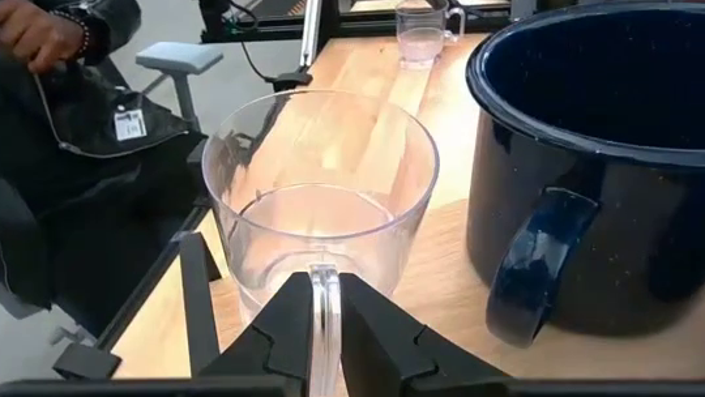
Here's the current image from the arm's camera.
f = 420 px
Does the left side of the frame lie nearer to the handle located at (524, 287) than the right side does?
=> no
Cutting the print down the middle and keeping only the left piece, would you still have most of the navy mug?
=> no
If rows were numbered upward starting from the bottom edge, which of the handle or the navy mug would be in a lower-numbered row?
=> the handle
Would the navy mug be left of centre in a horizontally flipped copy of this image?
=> yes
